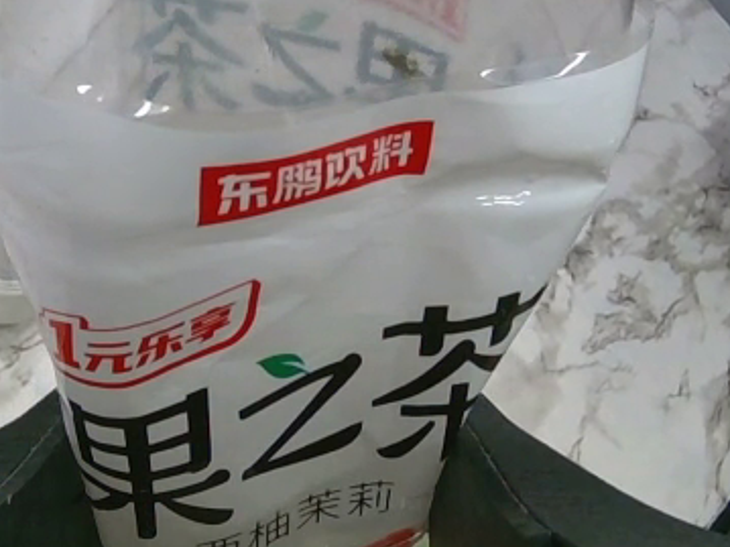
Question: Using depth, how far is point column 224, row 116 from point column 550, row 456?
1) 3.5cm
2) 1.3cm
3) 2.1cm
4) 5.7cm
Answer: 4

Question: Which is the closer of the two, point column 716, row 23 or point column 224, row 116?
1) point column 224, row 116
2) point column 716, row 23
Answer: 1

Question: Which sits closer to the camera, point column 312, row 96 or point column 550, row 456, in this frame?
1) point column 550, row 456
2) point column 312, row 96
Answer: 2

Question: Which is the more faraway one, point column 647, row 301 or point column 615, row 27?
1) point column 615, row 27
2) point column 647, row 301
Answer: 2

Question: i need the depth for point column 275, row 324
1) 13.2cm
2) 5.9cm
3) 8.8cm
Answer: 3

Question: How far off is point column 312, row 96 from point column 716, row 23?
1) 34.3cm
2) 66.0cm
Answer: 2

